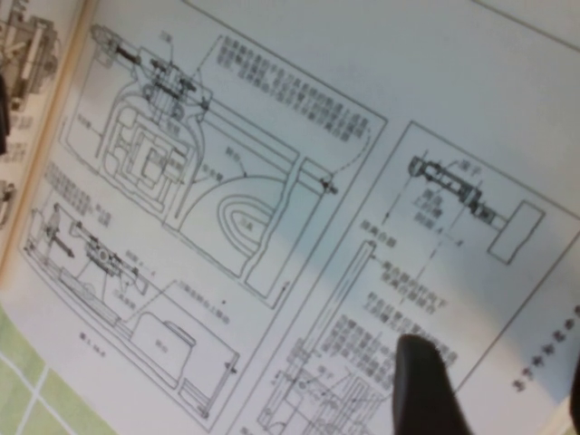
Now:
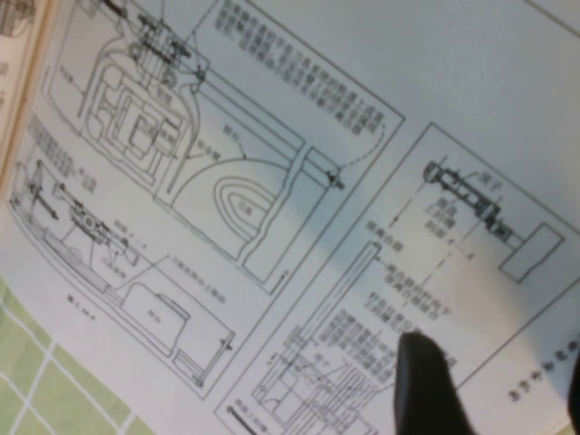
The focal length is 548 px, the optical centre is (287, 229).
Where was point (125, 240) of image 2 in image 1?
[135, 270]
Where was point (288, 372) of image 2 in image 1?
[293, 390]
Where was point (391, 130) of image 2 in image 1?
[375, 132]
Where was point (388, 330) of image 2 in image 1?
[388, 331]
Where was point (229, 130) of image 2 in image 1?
[231, 152]
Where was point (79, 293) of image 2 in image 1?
[91, 329]
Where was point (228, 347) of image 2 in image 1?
[233, 370]
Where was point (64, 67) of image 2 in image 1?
[82, 115]
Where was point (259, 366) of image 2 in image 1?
[264, 387]
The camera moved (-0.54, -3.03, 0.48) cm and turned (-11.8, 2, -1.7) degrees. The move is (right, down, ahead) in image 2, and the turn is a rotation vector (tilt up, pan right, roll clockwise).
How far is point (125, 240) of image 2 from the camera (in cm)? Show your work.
Same point in image 1: (135, 270)
Lens distortion: small
Corrected for the turn = (135, 270) rotated by (11.8, -2, 1.7) degrees = (114, 152)
Shift in y = 152 − 240 = -88 px
Pixels from centre = 152 − 229 = -77 px
Depth = (focal length × move down − pixels from centre × move ahead) / shift = (548 × (-3.03) − (-77) × 0.48) / (-88) = (-1660.44 − (-36.96)) / (-88) = -1623.48 / (-88) = 18.4 cm
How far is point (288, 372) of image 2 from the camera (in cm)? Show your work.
Same point in image 1: (293, 390)
Lens distortion: small
Corrected for the turn = (293, 390) rotated by (11.8, -2, 1.7) degrees = (271, 273)
Shift in y = 273 − 372 = -99 px
Pixels from centre = 273 − 229 = 44 px
Depth = (focal length × move down − pixels from centre × move ahead) / shift = (548 × (-3.03) − 44 × 0.48) / (-99) = (-1660.44 − 21.12) / (-99) = -1681.56 / (-99) = 17.0 cm
